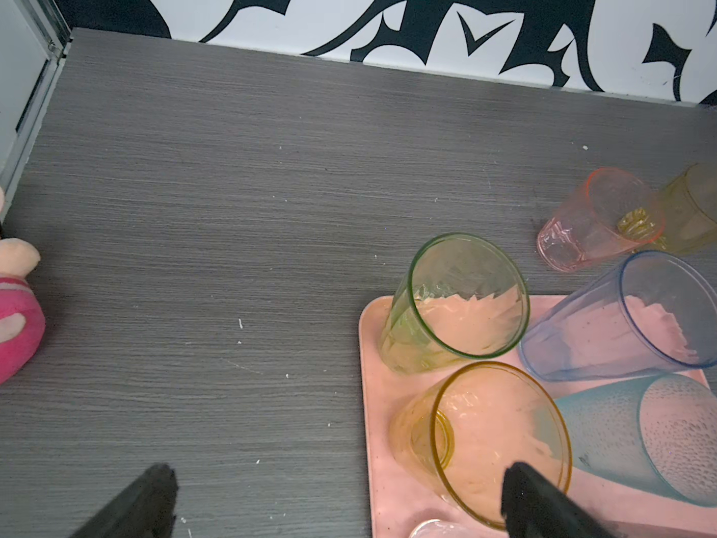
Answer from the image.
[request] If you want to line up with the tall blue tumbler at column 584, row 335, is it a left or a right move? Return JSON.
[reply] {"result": "right"}
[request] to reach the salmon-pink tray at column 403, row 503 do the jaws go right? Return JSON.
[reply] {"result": true}
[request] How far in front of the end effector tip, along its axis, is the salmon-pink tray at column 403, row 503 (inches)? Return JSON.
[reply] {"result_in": 5.0}
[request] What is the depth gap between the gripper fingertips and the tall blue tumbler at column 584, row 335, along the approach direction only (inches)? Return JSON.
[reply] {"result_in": 6.7}
